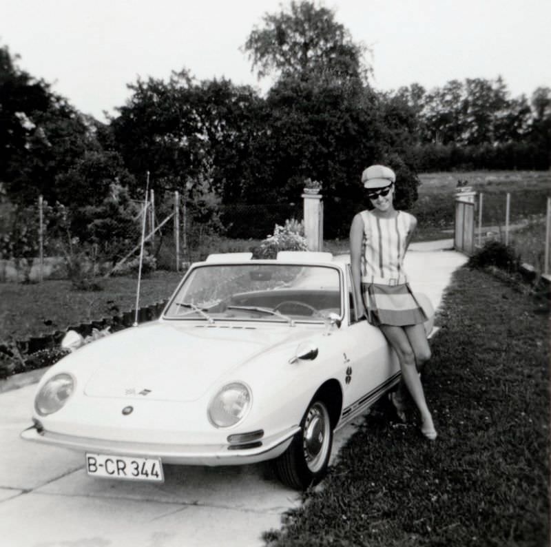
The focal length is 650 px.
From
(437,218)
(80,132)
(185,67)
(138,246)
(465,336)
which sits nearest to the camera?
(465,336)

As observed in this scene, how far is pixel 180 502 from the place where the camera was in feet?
11.3

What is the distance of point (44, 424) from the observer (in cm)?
335

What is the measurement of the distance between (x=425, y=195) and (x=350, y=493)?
32894mm

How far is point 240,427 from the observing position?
121 inches

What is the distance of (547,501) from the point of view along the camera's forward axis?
325 cm

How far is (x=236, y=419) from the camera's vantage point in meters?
3.12

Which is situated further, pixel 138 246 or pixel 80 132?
pixel 80 132

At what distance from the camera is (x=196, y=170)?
22000 millimetres

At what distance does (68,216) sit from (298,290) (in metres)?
9.81

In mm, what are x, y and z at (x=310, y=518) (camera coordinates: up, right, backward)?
(-1181, 168, -3152)

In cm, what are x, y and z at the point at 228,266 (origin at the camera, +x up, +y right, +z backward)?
(5, -34, -471)

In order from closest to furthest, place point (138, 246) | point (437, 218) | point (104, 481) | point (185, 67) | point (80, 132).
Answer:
point (104, 481)
point (138, 246)
point (80, 132)
point (185, 67)
point (437, 218)

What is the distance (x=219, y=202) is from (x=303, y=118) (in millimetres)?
4670

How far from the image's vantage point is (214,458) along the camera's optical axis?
304cm

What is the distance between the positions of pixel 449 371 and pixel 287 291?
5.95 ft

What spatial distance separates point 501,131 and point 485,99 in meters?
3.53

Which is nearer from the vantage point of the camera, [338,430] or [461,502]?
[461,502]

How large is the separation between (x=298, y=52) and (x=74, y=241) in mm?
12323

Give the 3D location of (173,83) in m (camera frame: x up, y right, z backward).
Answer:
(6.59, -3.55, -22.69)

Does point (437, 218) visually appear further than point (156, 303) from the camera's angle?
Yes

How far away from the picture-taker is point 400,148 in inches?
1069

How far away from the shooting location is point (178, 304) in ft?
15.2
